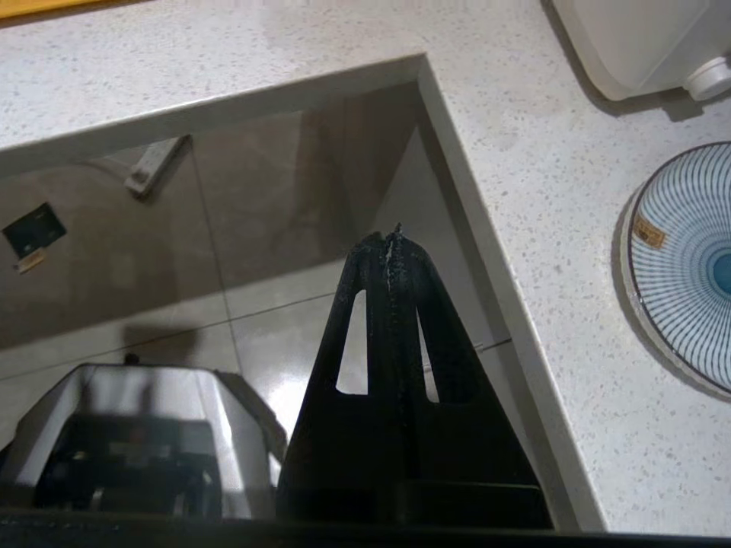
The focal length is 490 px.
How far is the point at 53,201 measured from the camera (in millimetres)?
1176

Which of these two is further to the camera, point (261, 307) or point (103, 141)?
point (261, 307)

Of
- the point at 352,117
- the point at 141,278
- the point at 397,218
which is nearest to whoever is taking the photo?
the point at 397,218

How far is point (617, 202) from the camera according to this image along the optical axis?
0.373 meters

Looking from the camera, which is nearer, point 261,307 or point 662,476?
point 662,476

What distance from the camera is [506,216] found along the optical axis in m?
0.363

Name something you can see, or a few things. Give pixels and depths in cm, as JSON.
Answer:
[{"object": "desk", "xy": [534, 213], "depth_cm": 36.5}, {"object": "floor", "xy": [170, 304], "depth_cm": 115.7}, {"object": "toaster", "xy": [649, 39], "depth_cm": 31.9}]

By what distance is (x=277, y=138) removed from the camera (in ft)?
4.108

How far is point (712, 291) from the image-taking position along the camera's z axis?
0.348 meters

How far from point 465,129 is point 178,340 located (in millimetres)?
963

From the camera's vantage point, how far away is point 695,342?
33.7 cm

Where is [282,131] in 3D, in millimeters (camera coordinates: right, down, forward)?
(-215, -369, 1259)

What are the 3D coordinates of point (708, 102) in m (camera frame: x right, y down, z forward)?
(0.270, -0.136, 0.400)

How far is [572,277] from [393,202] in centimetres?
42.5

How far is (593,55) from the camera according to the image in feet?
1.187

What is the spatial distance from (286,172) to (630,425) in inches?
41.12

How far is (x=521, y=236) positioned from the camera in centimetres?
36.0

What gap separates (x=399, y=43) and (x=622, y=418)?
1.049ft
